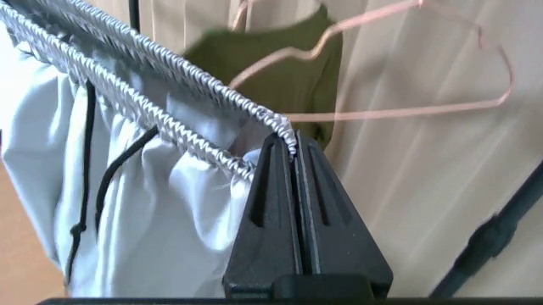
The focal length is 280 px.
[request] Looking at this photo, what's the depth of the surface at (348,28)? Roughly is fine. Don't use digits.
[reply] Fifty-five centimetres.
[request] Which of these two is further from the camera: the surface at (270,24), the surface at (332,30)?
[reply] The surface at (270,24).
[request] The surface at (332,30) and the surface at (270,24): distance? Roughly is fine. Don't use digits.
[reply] Sixteen centimetres.
